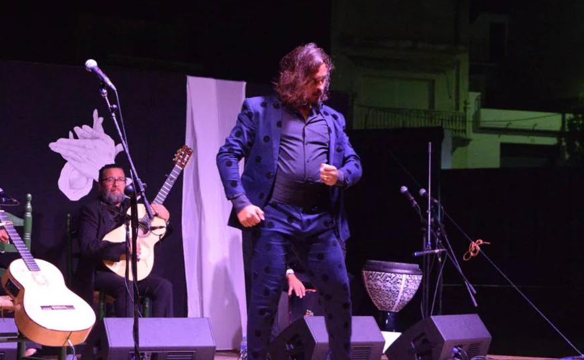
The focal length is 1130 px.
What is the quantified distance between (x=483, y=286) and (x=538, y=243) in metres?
1.30

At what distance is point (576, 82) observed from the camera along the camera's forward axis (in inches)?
1261

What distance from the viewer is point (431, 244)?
368 inches

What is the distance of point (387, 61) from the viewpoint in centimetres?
2970

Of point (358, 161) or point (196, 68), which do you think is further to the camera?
point (196, 68)

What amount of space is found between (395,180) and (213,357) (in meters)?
3.83

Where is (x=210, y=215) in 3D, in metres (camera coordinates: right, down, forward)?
(-0.64, 0.28, 8.97)

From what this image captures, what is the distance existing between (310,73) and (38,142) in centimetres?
388

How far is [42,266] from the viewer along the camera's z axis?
5.55 metres

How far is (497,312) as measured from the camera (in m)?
12.0

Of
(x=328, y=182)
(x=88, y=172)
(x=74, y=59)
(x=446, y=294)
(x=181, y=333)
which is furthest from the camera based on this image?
(x=74, y=59)

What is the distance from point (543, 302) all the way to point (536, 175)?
1.39 m

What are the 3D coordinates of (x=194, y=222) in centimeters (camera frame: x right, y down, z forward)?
(-77, 33, 892)

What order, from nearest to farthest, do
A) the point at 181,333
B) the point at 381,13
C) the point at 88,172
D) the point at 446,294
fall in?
the point at 181,333
the point at 88,172
the point at 446,294
the point at 381,13

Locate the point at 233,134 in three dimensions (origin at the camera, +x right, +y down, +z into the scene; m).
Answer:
(-0.25, -0.20, 4.88)

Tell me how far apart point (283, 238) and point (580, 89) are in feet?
93.4

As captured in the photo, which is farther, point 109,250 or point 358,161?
point 109,250

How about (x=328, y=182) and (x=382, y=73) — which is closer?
(x=328, y=182)

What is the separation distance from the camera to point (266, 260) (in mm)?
4740

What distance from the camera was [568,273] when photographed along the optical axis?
1062 cm

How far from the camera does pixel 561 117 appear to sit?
3205 centimetres

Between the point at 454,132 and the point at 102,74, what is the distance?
87.7ft

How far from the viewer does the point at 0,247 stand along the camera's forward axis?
5817mm
